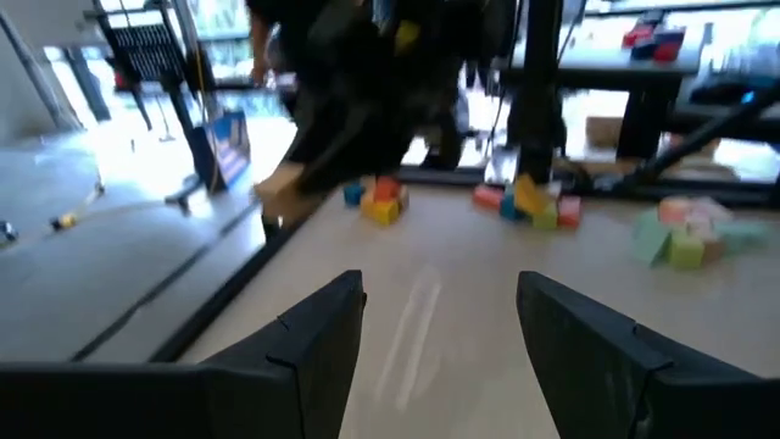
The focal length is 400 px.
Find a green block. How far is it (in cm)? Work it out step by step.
Position in the image: (686, 248)
Endpoints: (686, 234), (686, 268)
Span in the image = 268 − 234 = 34 px
Physical span ≈ 4.3 cm
Distance from the camera = focal length × physical span ÷ span in the image = 400 × 4.3 ÷ 34 = 50.6 cm
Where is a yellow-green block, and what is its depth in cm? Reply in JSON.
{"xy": [545, 220], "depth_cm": 59.1}
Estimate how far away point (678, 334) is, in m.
0.411
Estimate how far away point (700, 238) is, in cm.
49.4
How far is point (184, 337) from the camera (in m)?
0.451
